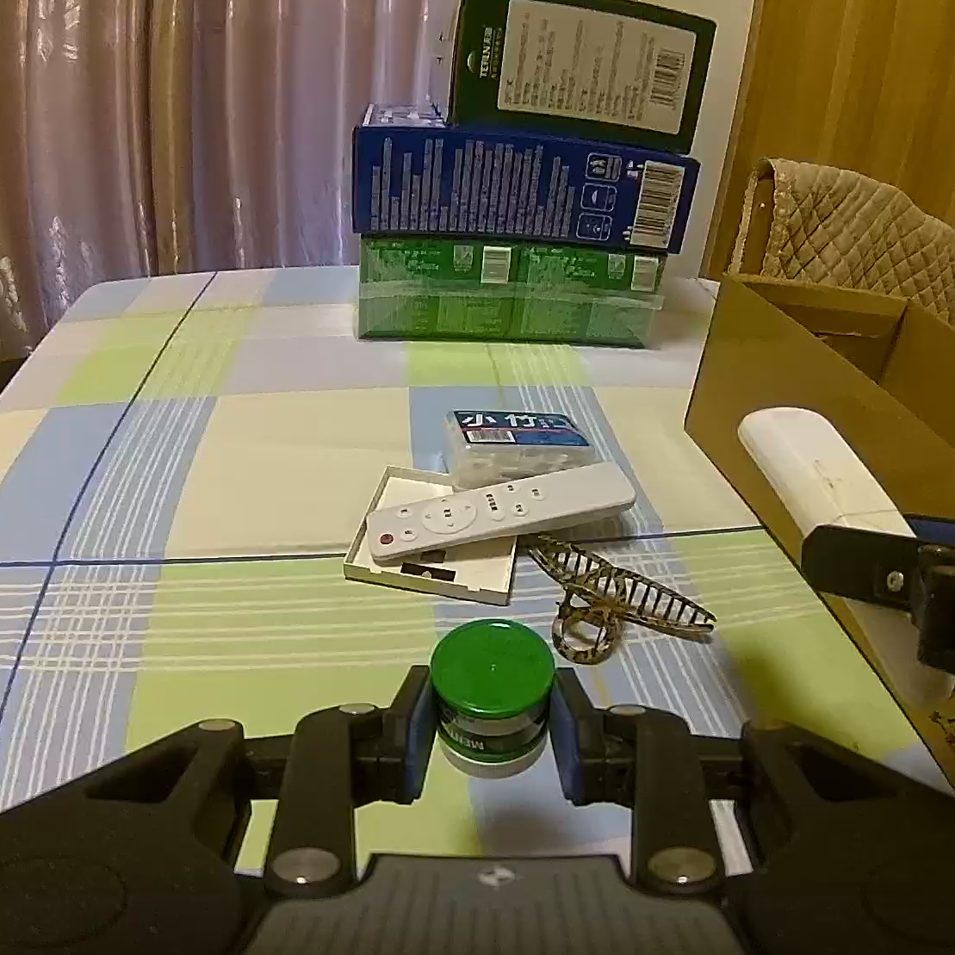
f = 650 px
If your eyes travel up the frame, which of the white remote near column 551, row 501 or the green lid is the final one they meet?
The white remote
If the items were listed from top to bottom as they appear in the image, would the white remote come after the green lid?
No
